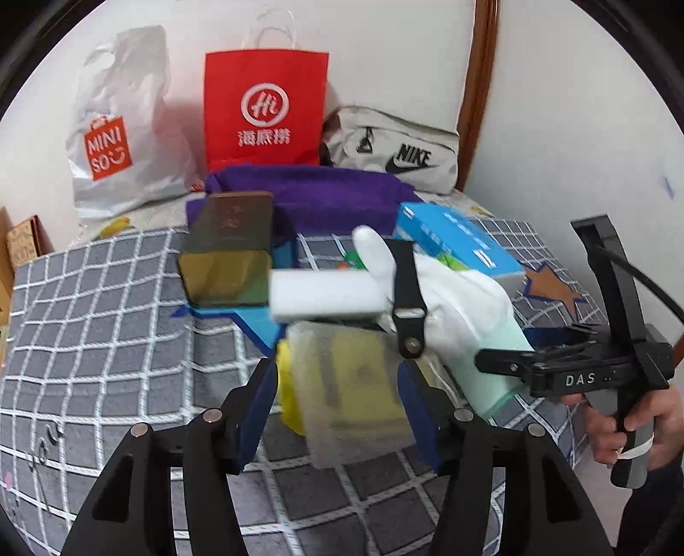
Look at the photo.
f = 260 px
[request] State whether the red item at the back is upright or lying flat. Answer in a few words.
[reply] It is upright.
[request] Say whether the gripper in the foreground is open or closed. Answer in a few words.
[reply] It is open.
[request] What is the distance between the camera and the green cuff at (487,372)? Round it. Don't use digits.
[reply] seventeen centimetres
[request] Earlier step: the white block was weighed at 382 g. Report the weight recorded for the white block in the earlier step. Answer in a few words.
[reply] 382 g
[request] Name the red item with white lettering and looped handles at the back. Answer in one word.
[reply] Bag
